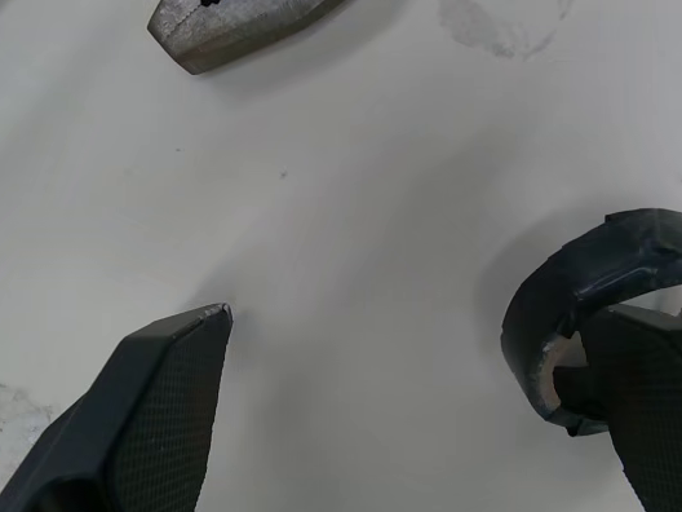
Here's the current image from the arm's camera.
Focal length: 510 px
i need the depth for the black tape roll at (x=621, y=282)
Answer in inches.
3.2 in

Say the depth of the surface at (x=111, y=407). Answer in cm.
6.2 cm

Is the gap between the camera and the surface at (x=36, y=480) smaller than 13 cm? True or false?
true

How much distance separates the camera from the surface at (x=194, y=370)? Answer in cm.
8.1 cm

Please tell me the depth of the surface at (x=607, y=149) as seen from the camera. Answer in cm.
10.7 cm

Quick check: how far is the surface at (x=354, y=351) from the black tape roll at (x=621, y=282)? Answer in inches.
2.1 in

